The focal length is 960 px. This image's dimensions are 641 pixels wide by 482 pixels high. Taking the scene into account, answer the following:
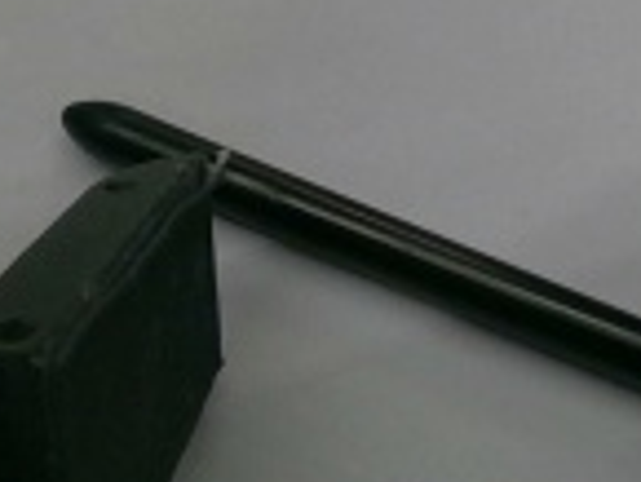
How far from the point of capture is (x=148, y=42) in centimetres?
12.7

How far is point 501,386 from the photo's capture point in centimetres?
10.7

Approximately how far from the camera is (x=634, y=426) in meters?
0.105

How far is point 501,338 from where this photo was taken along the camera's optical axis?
110 mm

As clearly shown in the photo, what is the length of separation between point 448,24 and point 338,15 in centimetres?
1.5

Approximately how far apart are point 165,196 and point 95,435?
2.3 centimetres

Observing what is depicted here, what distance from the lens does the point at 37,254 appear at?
78 millimetres

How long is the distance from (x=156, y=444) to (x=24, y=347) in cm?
2.1

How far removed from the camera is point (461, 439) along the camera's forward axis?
0.105 meters

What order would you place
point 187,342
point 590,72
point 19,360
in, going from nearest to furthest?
point 19,360 → point 187,342 → point 590,72

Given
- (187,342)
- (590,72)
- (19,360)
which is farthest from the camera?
(590,72)

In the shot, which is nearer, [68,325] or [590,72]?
[68,325]

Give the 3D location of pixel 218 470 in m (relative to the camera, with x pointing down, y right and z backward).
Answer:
(0.024, -0.010, -0.105)

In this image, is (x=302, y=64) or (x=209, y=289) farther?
(x=302, y=64)

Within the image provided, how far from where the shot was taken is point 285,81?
12.4 centimetres

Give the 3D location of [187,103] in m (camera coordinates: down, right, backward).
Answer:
(-0.017, -0.016, -0.123)

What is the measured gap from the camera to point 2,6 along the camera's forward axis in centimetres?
12.9

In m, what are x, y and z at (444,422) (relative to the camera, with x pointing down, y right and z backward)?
(0.020, 0.014, -0.106)

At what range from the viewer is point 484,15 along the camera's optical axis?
0.127 meters

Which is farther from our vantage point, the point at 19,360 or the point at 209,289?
the point at 209,289

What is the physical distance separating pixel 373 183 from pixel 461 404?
0.095 ft

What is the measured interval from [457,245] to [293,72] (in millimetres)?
32

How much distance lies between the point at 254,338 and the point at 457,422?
0.081 feet
